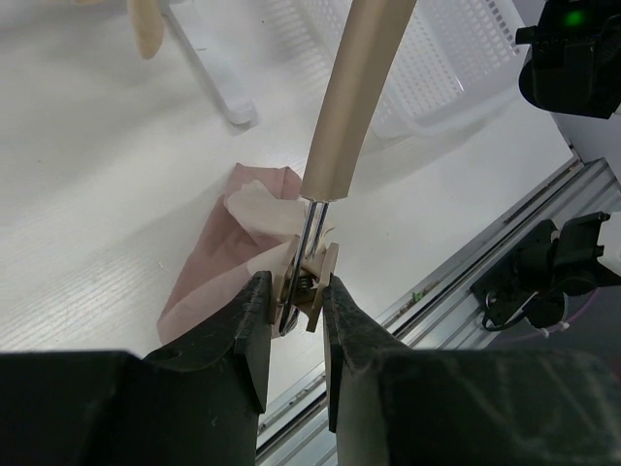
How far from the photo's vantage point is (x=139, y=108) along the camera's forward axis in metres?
0.41

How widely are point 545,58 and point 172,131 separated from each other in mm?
358

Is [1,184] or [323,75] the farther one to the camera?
[323,75]

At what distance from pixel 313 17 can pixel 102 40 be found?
0.26 m

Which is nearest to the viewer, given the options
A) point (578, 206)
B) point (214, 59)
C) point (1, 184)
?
point (1, 184)

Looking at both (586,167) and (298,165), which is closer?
(298,165)

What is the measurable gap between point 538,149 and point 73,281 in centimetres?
69.9

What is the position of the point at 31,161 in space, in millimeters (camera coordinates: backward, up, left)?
(-370, 76, 278)

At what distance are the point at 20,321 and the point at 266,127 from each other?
323 millimetres

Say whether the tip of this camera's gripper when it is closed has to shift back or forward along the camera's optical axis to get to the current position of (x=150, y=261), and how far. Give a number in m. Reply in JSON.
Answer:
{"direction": "forward", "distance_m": 0.245}

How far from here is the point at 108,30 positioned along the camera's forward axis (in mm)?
416

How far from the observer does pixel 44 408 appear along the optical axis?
0.03 metres

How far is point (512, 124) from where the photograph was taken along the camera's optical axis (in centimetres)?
62.6

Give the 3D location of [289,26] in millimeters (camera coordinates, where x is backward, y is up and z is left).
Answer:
(-500, 280, 31)

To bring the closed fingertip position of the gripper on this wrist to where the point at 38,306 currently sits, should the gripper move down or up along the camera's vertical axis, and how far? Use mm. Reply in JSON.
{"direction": "down", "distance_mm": 47}

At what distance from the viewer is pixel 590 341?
59.8cm

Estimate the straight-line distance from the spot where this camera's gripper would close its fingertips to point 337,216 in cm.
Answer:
33.6

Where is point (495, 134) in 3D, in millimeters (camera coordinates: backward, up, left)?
(-607, 167, -293)

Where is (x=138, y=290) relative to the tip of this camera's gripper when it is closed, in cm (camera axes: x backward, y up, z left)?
(-23.6, -3.7, 17.3)

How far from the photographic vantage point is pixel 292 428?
16.46 inches

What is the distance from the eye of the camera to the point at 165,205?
0.41m

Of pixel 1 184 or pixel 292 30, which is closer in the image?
pixel 1 184

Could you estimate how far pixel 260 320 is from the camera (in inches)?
3.76

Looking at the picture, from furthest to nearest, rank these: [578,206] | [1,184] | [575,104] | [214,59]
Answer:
[578,206] > [214,59] > [1,184] > [575,104]

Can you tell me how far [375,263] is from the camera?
0.49m

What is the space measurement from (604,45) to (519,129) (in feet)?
1.47

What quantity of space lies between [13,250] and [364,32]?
38.6cm
